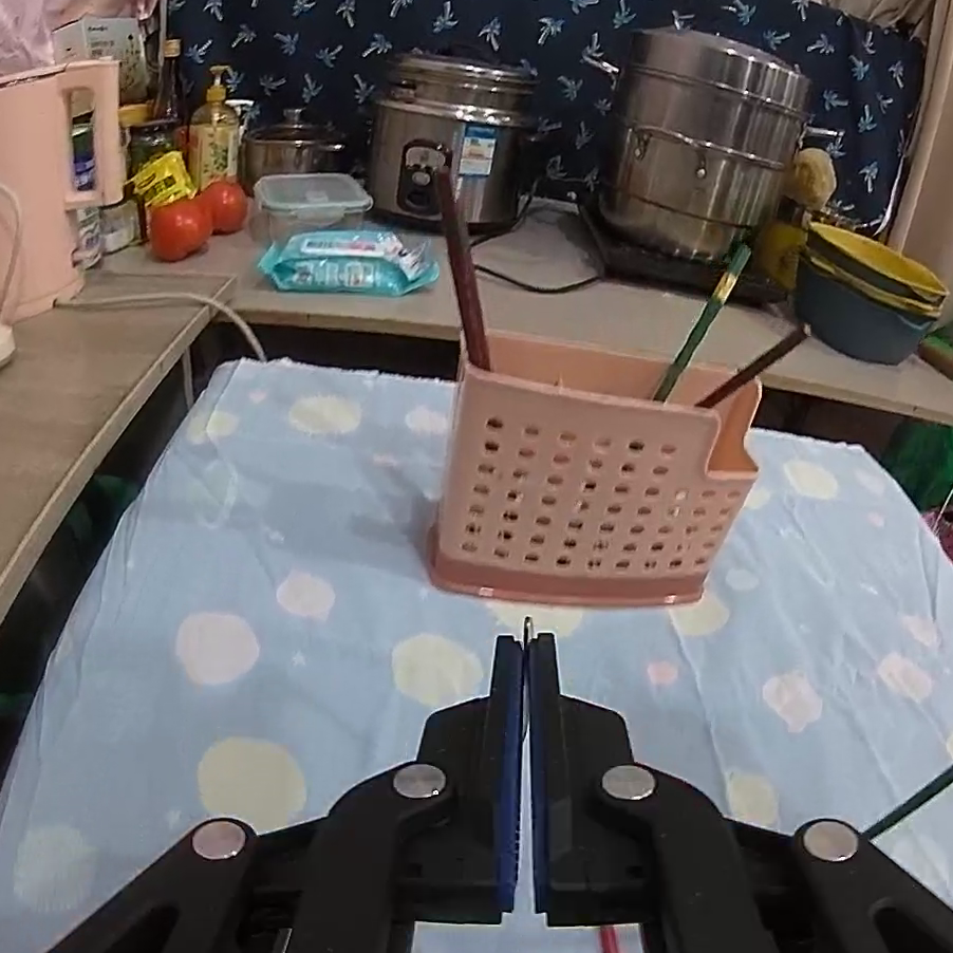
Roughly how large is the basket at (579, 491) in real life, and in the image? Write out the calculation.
Real size ≈ 15.5 cm
Opposite edges: (577, 605), (618, 354)
Size in the image = √((618 - 577)² + (605 - 354)²) = 254 px
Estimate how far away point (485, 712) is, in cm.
10.1
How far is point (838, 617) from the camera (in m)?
0.433
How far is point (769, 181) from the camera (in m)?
0.786
